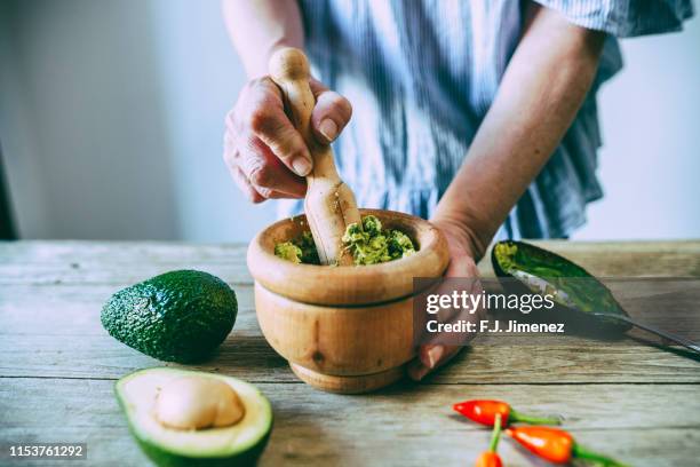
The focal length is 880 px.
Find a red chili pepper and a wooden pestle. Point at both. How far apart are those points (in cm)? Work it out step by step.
Red chili pepper: at (494, 409), depth ≈ 56.1 cm
Wooden pestle: at (324, 173), depth ≈ 64.1 cm
Gap across the image ≈ 19.1 cm
Depth gap = 64.1 − 56.1 = 8.0 cm
Distance = √(gap across the image² + depth gap²) = √(19.1² + 8.0²) = 20.7 cm
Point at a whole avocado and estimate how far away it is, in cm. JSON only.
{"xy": [173, 315], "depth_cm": 60.6}
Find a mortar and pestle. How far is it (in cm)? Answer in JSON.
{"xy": [343, 295], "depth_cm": 54.8}
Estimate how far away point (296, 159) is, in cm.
62.8
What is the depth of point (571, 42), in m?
0.751
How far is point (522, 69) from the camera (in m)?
0.769
